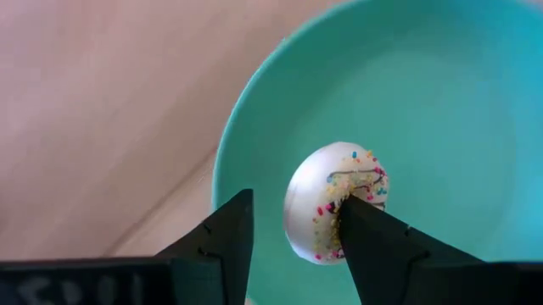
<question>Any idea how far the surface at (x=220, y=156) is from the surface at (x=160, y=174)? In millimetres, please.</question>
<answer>About 47 millimeters.</answer>
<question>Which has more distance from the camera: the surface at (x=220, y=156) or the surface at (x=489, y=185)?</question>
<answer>The surface at (x=489, y=185).</answer>
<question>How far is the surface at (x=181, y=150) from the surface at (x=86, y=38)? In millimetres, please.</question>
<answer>About 69 millimeters.</answer>
